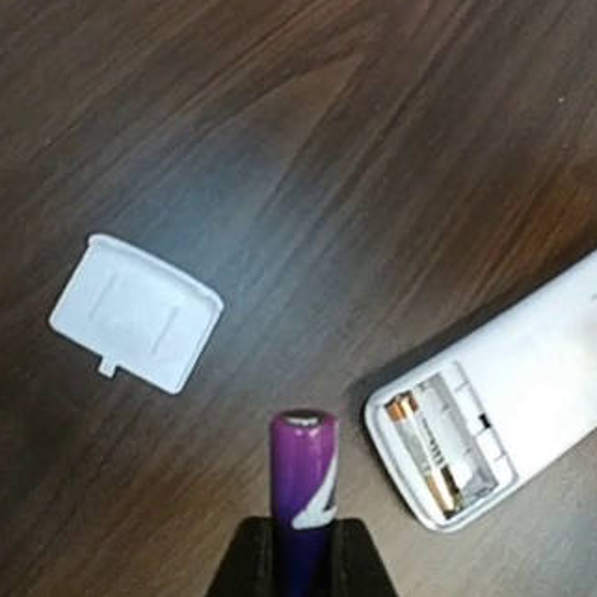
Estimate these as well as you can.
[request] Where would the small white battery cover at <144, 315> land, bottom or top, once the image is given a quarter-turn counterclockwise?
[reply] bottom
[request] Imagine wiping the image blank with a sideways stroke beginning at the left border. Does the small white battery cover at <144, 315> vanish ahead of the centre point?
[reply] yes
